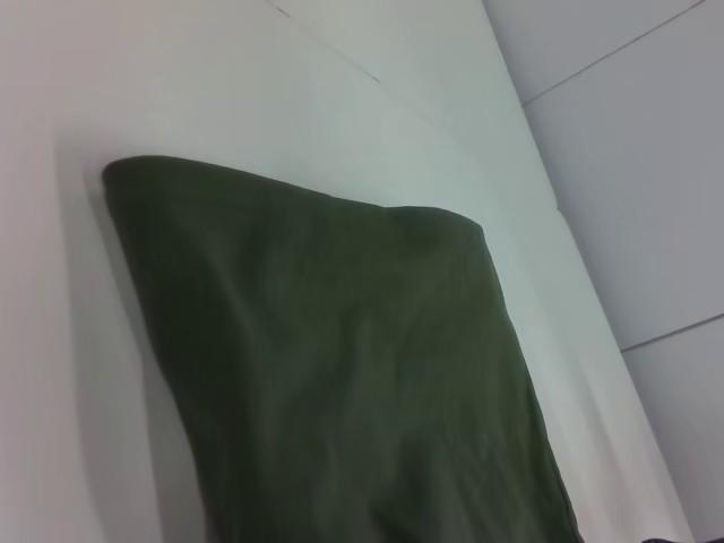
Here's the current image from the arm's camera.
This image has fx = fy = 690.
Is point (250, 473) further back in the scene than point (434, 479)? True or false?
false
What's the camera's distance to point (200, 189) (centimeters)? Roughly is fine. Don't use digits.
twenty-seven centimetres
How far off is point (20, 420) from whoever took this picture (centimeters)? Roughly is fine. Don't use digits.
twenty centimetres
